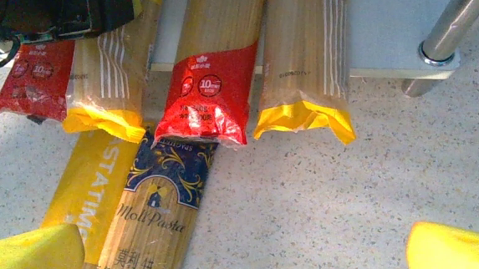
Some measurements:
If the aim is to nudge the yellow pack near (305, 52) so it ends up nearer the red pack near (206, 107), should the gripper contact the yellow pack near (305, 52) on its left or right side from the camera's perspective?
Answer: right
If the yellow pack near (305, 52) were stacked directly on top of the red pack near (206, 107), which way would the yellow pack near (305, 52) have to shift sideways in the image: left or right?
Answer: left
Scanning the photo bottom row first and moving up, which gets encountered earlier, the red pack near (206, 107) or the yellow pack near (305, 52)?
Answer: the red pack
